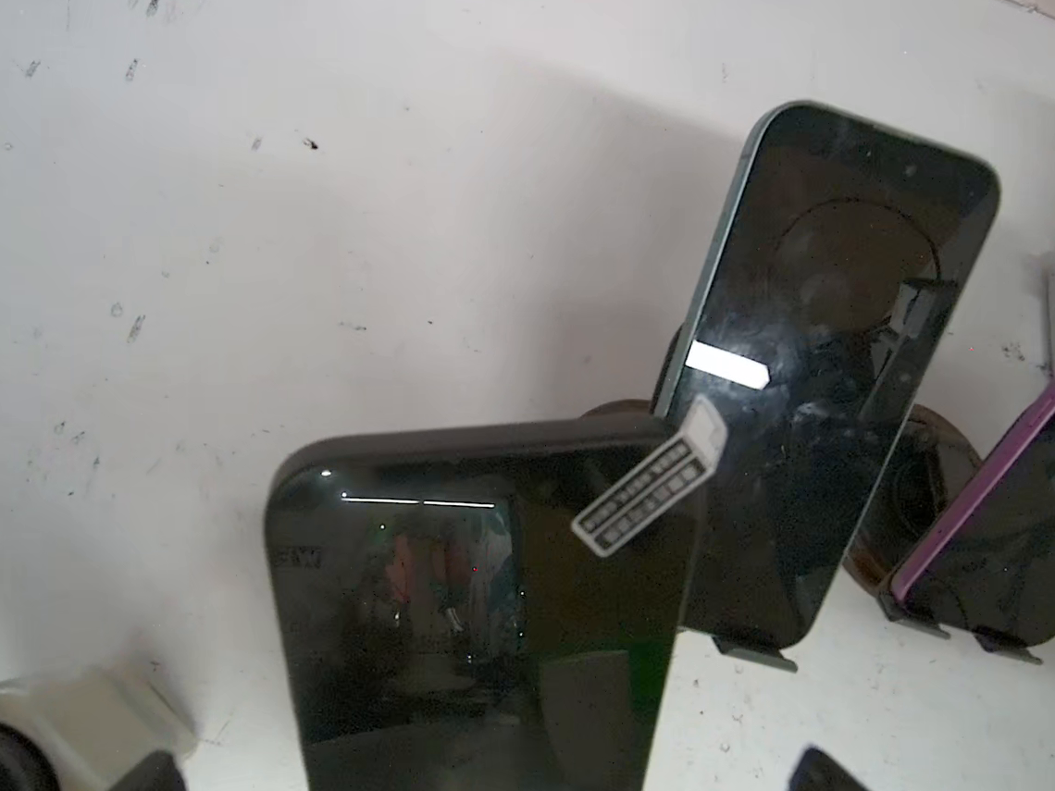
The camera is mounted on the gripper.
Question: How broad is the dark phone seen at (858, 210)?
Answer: Approximately 72 millimeters.

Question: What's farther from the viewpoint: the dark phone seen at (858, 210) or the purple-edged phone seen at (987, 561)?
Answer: The purple-edged phone is more distant.

